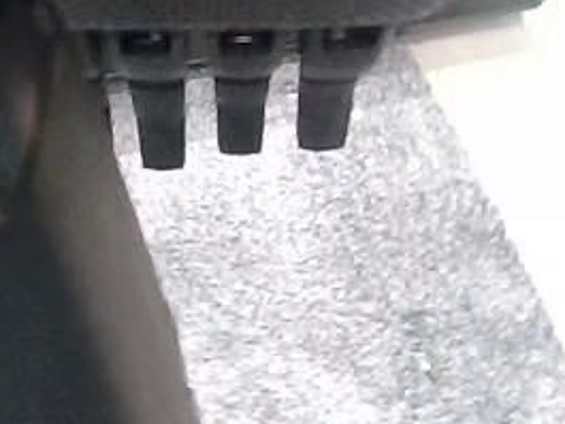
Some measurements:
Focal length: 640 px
Input: Could you estimate how far the point at (525, 252) is from the camera? Tell me briefly.
Output: It's about 65.4 centimeters away.
Input: Find out if the point at (331, 9) is farther than 10 centimeters from the camera
Return a boolean.
Output: False
Input: At what distance from the camera does the point at (406, 250) appear? Tell me briefly.
Output: It's 62.6 centimeters away.
Input: Find the distance between the point at (525, 252) and the point at (37, 380). Tell me briefly.
Output: The distance is about 64.4 centimeters.
Input: Depth ordering question: the point at (546, 148) in front of the point at (37, 380) relative to the camera? Return a boolean.
Output: False
Input: Could you estimate how far the point at (367, 301) is from the camera? Tell me briefly.
Output: Approximately 59.7 centimeters.
Input: Please report the distance between the lens and the point at (15, 350). Tell me briefly.
Output: About 5.8 centimeters from the camera.
